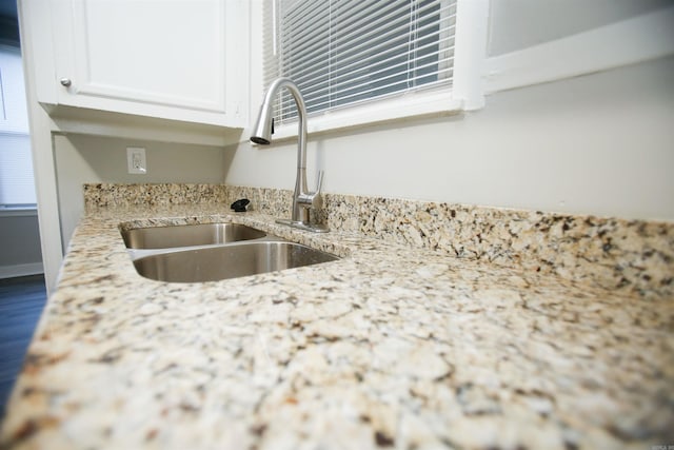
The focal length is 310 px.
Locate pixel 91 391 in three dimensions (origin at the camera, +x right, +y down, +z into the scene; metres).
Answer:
(-0.17, 0.12, 0.21)

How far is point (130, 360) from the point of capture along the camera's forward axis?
252 millimetres

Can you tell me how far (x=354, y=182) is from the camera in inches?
36.6

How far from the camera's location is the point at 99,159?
1.45 meters

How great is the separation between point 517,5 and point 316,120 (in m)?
0.70

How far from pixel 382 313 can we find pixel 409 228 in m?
0.41

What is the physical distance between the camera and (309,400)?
216mm

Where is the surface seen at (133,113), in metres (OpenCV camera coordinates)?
(-0.80, -0.44, 1.21)

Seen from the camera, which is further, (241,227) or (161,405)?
(241,227)

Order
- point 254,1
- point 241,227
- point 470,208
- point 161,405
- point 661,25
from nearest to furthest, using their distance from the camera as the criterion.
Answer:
point 161,405
point 661,25
point 470,208
point 241,227
point 254,1

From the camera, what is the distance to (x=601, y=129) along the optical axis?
47cm

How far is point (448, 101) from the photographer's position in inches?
26.0

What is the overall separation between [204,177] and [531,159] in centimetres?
166

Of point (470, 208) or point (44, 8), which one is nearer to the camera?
point (470, 208)

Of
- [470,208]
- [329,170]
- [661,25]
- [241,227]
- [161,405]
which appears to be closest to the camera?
[161,405]

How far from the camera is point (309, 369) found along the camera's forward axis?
0.83 feet

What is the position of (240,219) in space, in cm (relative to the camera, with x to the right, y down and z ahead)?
(-38, -2, 120)

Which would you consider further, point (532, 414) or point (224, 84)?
point (224, 84)

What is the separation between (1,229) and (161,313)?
4024 millimetres

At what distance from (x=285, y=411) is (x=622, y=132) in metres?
0.58

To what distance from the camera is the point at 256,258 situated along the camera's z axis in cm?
90

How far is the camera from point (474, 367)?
0.26 meters

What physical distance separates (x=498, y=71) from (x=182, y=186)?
1575 millimetres
